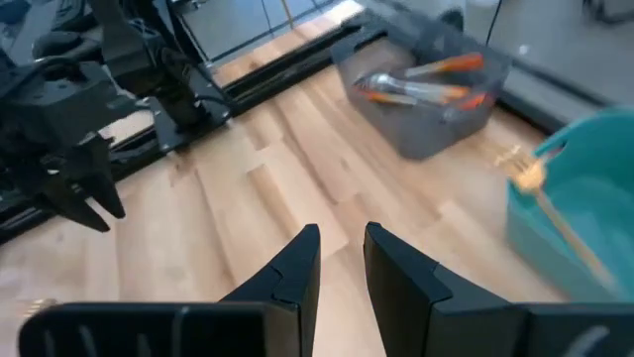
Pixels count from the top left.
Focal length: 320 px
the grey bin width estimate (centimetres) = 15.4
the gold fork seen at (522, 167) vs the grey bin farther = grey bin
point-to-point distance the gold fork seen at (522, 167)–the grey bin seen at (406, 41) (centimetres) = 30.9
